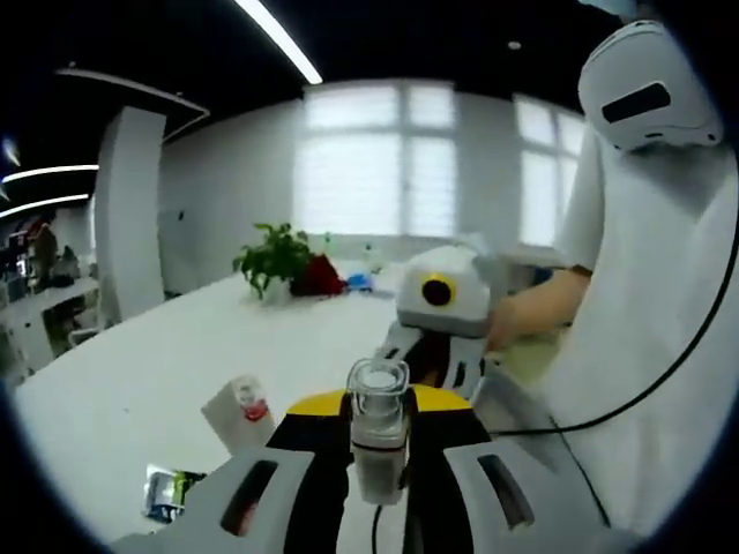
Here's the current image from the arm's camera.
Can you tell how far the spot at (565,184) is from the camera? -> The camera is 2.09 metres from the spot at (565,184).
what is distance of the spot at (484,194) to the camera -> 2.27 metres from the camera.
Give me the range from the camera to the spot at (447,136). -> Close to 2.17 metres.
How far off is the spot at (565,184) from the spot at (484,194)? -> roughly 1.15 metres
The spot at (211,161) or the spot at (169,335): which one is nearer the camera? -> It's the spot at (169,335).
